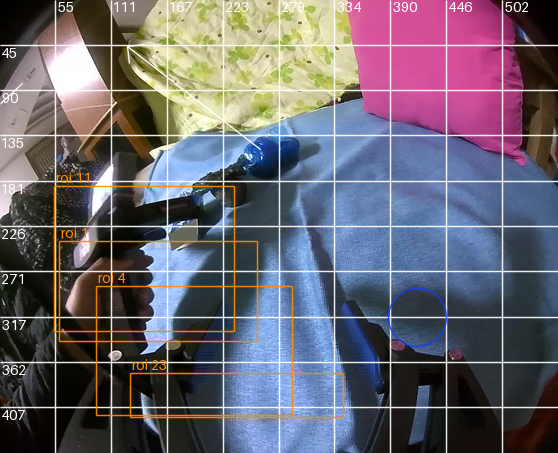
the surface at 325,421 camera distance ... 11.0 centimeters.
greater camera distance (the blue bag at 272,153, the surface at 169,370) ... The blue bag at 272,153.
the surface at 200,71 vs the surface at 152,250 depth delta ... 30.8 centimeters.
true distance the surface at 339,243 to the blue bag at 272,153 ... 19.5 centimeters.
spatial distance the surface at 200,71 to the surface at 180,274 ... 93.4 centimeters.
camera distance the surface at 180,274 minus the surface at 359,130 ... -7.0 centimeters.
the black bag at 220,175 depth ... 30.8 centimeters.
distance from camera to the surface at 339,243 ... 20.2 centimeters.
